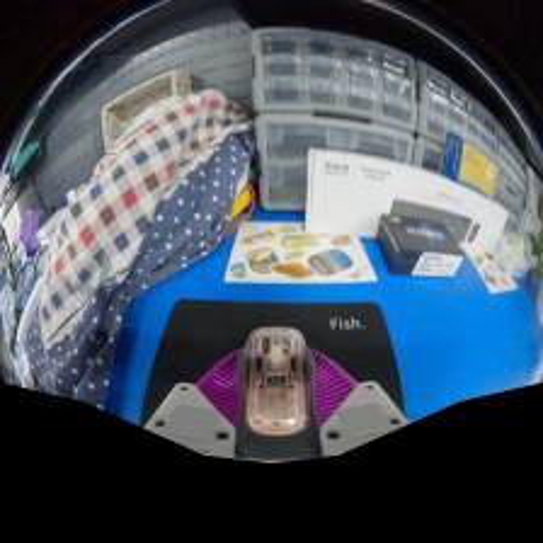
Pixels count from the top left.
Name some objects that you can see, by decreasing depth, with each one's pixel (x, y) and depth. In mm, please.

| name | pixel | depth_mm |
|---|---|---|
| sticker sheet | [263, 253] | 325 |
| clear plastic drawer cabinet | [284, 141] | 309 |
| clear plastic drawer cabinet | [427, 153] | 265 |
| small black box | [408, 246] | 251 |
| black mouse pad | [197, 335] | 222 |
| checkered cloth | [100, 238] | 191 |

